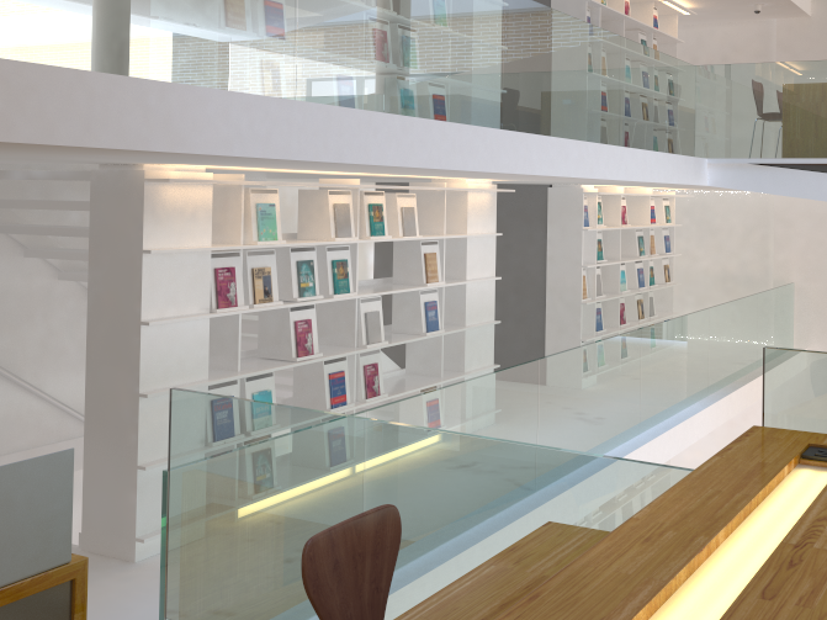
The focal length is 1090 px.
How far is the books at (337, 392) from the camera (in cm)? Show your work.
Edges: (336, 371), (339, 407)
True span ≈ 21.0 cm
Apparent span = √((339 − 336)² + (407 − 371)²) = 36 px
Distance = focal length × true span ÷ apparent span = 1090 × 21.0 ÷ 36 = 635.8 cm
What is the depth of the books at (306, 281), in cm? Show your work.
Edges: (304, 259), (307, 297)
True span ≈ 20.9 cm
Apparent span = √((307 − 304)² + (297 − 259)²) = 38 px
Distance = focal length × true span ÷ apparent span = 1090 × 20.9 ÷ 38 = 599.5 cm
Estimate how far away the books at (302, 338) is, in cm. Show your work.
Edges: (302, 319), (305, 356)
True span ≈ 21.2 cm
Apparent span = √((305 − 302)² + (356 − 319)²) = 37 px
Distance = focal length × true span ÷ apparent span = 1090 × 21.2 ÷ 37 = 624.5 cm
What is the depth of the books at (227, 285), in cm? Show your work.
Edges: (224, 266), (227, 308)
True span ≈ 21.3 cm
Apparent span = √((227 − 224)² + (308 − 266)²) = 42 px
Distance = focal length × true span ÷ apparent span = 1090 × 21.3 ÷ 42 = 552.8 cm
